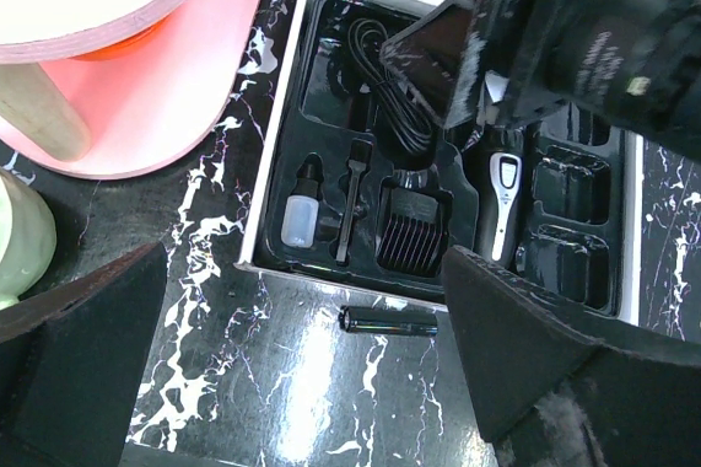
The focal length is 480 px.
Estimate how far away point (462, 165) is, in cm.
34.1
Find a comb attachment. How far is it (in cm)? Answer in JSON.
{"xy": [413, 229], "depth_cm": 31.8}
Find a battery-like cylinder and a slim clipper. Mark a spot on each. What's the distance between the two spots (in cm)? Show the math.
Battery-like cylinder: at (388, 320), depth ~ 34.4 cm
Slim clipper: at (505, 196), depth ~ 33.4 cm
Difference across the image ~ 12.0 cm
Depth difference = 34.4 - 33.4 = 1.0 cm
Straight-line distance = sqrt(difference across the image**2 + depth difference**2) = sqrt(12.0**2 + 1.0**2) = 12.0 cm
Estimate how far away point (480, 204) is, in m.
0.34
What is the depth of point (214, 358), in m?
0.33
